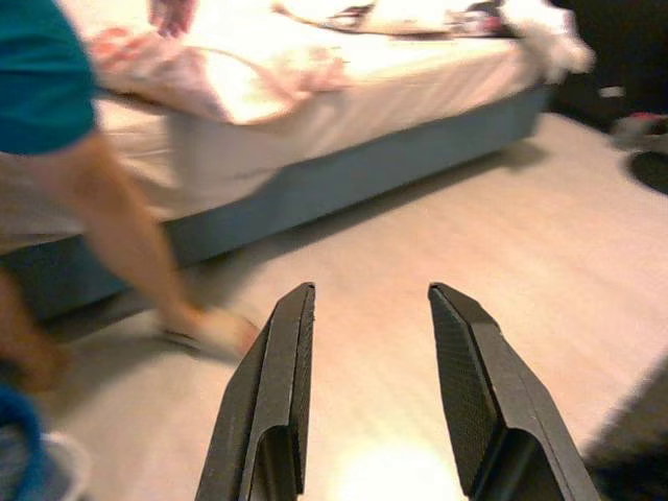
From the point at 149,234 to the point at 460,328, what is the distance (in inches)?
29.26

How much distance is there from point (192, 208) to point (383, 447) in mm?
601

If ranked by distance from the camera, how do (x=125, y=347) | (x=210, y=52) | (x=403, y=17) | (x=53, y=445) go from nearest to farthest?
1. (x=53, y=445)
2. (x=210, y=52)
3. (x=125, y=347)
4. (x=403, y=17)

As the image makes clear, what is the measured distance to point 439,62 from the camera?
3.541 ft

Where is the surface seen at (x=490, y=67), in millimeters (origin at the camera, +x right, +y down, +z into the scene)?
(431, -492, 1174)

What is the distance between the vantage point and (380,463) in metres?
0.759

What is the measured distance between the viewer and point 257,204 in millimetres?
976

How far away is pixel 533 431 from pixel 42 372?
1011mm

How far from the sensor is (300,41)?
853 millimetres

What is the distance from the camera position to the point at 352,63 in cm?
102.3

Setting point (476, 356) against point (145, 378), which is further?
point (145, 378)

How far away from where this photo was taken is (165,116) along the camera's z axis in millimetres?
783

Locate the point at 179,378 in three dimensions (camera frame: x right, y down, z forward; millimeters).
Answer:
(-322, 277, 876)

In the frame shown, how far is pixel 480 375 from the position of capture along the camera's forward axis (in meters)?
0.078

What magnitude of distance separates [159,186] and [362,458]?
2.090 ft

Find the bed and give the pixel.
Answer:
(355,157)

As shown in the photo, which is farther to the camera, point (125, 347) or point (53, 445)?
point (125, 347)

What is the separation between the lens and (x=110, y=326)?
3.126 ft
